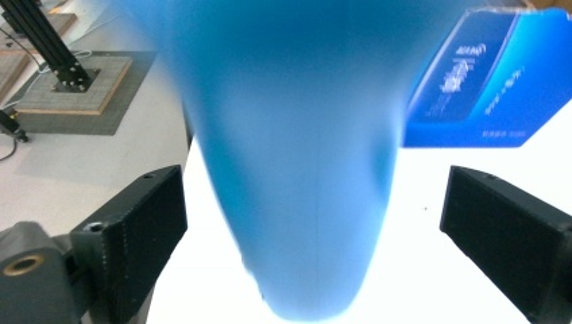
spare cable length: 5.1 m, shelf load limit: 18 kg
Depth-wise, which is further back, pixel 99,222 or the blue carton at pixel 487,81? blue carton at pixel 487,81
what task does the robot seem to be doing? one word Grasping
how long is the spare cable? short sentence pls The spare cable is 5.1 m long.
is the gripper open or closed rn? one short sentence The gripper is open, with its jaws well apart.
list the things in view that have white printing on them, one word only Box
